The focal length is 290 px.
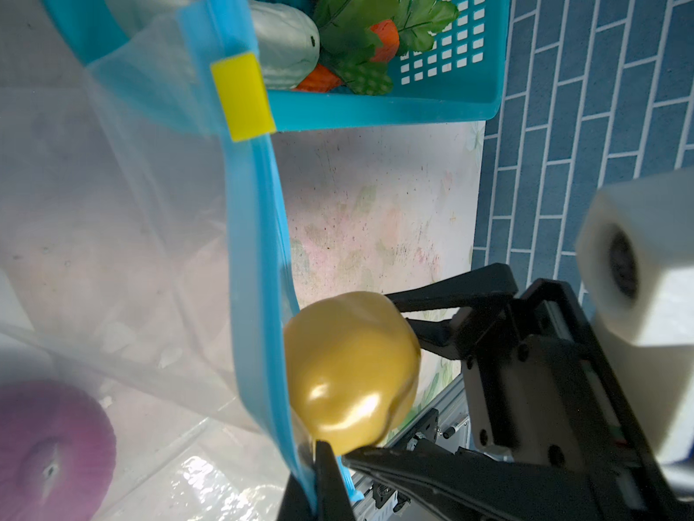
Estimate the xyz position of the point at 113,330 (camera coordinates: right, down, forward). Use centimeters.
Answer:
(-14.2, 3.9, 15.9)

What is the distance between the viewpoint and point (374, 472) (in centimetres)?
10.9

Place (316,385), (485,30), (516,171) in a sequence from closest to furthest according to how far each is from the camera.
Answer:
(316,385) → (485,30) → (516,171)

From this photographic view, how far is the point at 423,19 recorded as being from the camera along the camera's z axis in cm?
30.0

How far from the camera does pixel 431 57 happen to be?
0.329 metres

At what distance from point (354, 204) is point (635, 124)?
1.720 feet

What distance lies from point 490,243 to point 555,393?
0.634 metres

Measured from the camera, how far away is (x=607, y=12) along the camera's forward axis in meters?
0.565

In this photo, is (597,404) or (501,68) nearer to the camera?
(597,404)

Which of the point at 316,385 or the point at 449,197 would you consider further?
the point at 449,197

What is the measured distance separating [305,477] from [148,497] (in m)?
0.198

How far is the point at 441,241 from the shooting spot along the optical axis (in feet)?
1.701

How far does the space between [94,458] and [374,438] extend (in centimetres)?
17.6

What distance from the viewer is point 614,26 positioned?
1.844 ft

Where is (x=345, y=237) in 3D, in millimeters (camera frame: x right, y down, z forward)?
(-5, -21, 321)

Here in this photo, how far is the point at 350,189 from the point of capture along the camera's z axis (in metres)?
0.320

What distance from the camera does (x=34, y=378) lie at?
13.2 cm
